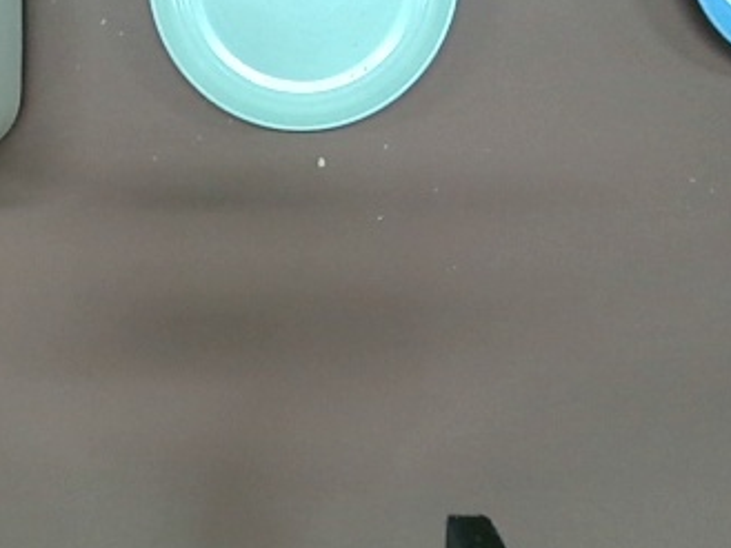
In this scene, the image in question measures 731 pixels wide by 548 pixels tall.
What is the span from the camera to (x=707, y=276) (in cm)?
65.9

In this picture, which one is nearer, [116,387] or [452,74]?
[452,74]

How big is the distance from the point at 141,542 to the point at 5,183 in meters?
0.31

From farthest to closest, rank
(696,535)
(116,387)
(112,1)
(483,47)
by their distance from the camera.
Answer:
1. (696,535)
2. (116,387)
3. (483,47)
4. (112,1)

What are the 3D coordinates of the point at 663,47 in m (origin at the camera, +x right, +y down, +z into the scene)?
(0.198, -0.153, 0.597)

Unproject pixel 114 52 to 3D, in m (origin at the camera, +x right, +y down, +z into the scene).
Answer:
(-0.171, -0.152, 0.563)

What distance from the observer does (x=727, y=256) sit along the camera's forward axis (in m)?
0.66

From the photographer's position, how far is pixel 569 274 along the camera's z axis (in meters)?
0.65

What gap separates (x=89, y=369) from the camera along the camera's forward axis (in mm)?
642

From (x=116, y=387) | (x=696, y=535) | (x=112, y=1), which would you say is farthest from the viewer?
(x=696, y=535)

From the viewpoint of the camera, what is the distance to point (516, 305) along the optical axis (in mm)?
654

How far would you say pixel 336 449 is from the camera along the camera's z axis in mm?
684

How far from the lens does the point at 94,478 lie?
0.68 meters

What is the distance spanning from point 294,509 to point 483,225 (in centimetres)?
27.2

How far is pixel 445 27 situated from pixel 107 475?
427 millimetres

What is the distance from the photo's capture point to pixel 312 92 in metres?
0.57

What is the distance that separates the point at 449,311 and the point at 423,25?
0.21 m

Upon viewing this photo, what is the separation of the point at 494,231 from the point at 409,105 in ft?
0.36

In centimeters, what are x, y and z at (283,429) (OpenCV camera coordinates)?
(-6.5, 11.9, 67.4)

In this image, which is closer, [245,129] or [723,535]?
[245,129]

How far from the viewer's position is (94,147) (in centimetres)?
58.4

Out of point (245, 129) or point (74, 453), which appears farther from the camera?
point (74, 453)

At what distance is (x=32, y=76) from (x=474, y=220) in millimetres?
327
